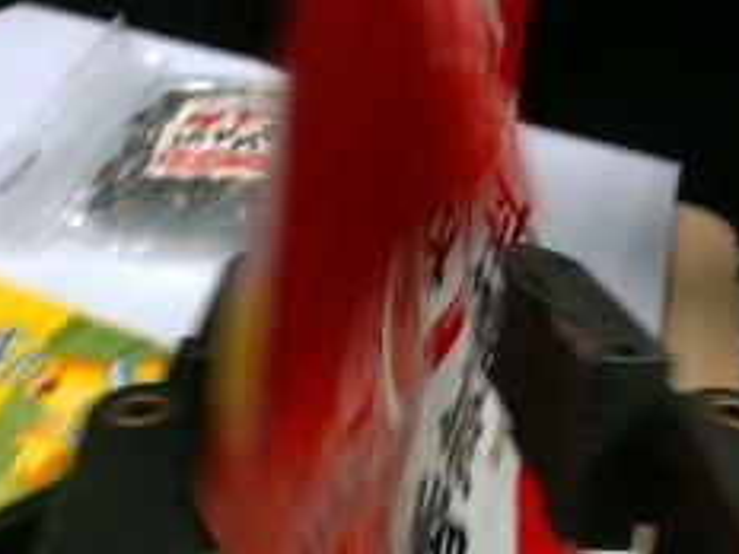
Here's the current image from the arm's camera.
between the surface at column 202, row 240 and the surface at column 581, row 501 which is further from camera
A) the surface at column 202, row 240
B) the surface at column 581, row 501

A

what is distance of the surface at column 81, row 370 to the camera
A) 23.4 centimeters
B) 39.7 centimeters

A

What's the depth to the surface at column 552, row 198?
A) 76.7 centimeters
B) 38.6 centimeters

B

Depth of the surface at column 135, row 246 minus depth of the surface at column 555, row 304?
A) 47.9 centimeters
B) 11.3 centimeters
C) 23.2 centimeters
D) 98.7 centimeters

C

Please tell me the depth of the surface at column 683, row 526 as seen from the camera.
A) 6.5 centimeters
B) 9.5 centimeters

A

